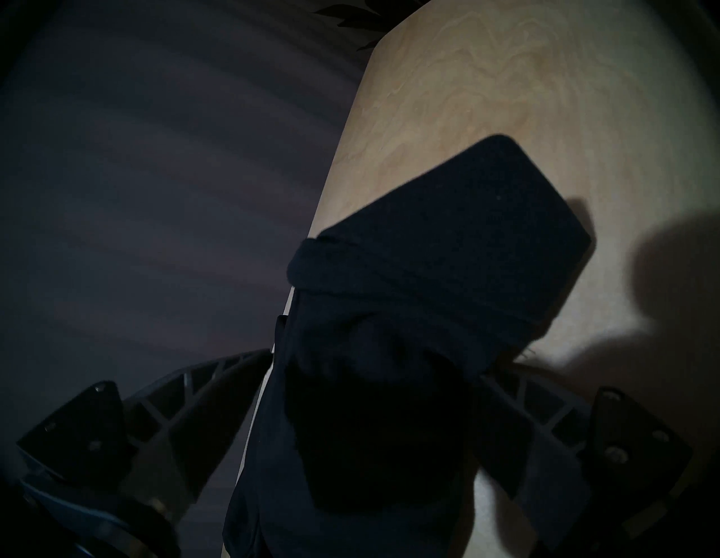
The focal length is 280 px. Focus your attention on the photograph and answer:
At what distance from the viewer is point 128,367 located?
0.646 metres

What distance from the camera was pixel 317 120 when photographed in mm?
789

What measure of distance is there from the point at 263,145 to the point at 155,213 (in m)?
0.334

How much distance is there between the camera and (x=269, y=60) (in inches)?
27.13

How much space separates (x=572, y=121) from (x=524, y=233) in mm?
64

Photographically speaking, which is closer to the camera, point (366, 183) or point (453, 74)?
point (453, 74)

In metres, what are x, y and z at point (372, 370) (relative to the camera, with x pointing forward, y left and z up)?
(0.098, -0.006, -0.034)

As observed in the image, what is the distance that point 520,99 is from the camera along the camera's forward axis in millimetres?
120

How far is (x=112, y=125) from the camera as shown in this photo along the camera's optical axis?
53.3 cm

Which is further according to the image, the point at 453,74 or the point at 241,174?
the point at 241,174

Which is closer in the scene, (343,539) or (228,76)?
(343,539)

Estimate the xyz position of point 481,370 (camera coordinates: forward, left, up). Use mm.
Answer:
(88, -42, -31)

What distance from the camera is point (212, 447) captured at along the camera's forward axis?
7.2 cm

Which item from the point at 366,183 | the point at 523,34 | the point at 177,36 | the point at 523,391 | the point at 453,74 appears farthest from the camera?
the point at 177,36

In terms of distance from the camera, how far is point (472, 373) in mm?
89

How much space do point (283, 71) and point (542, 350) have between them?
91.7 cm

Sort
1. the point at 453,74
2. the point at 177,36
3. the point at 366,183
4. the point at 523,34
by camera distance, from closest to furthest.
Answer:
1. the point at 523,34
2. the point at 453,74
3. the point at 366,183
4. the point at 177,36

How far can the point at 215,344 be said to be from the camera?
2.475 ft

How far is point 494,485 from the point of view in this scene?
3.39 inches

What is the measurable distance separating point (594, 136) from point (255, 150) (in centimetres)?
78.6

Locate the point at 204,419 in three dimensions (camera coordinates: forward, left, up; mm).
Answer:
(70, 42, -40)

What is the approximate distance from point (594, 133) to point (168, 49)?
0.914 metres

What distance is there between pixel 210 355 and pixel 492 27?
2.896ft
